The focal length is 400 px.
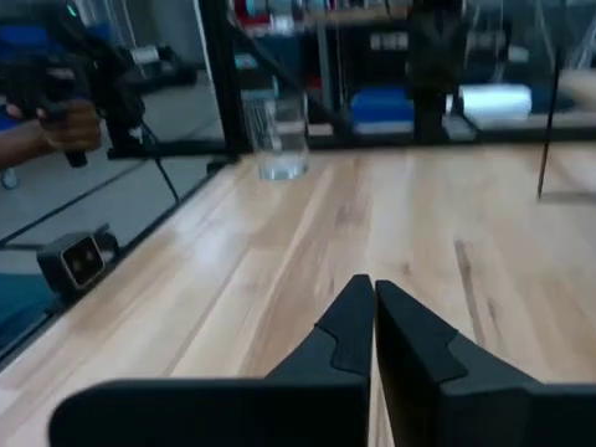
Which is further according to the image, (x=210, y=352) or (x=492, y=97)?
(x=492, y=97)

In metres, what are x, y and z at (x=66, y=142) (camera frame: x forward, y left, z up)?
(0.626, 0.340, 0.120)

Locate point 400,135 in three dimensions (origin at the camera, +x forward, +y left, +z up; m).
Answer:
(0.722, -0.188, 0.160)

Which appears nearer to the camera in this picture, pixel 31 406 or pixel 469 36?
pixel 31 406

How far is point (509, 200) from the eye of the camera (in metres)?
0.488

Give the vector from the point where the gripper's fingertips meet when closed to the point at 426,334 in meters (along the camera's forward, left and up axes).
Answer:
(-0.037, -0.002, -0.001)

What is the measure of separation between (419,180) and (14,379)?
1.653ft

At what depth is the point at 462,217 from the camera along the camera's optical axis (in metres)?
0.464

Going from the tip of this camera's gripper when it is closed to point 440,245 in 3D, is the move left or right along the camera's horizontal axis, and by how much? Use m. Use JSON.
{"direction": "right", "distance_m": 0.131}

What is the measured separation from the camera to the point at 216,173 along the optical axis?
0.710 m

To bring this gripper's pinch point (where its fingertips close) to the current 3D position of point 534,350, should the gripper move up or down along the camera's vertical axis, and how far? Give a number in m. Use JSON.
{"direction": "down", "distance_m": 0.073}

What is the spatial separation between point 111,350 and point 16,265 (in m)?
2.275

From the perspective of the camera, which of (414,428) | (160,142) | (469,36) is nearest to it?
(414,428)

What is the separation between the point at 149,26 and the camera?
4.371 m

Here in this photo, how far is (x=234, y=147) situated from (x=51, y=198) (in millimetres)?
2858

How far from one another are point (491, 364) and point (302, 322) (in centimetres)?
28.6

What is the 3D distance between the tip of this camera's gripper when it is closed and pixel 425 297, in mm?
257

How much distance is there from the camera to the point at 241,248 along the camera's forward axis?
0.463 metres

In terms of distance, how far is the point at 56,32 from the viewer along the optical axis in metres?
0.763

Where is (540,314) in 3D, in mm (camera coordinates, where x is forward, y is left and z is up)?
(305, -195, -74)

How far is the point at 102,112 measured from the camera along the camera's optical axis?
2.698ft

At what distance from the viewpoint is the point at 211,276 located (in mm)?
420

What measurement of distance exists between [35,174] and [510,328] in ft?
13.911

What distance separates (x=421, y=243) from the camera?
425mm

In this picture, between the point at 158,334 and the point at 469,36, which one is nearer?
the point at 158,334

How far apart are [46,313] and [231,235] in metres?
0.198

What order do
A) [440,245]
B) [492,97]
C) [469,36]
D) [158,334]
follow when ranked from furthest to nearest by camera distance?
[492,97] > [469,36] > [440,245] > [158,334]
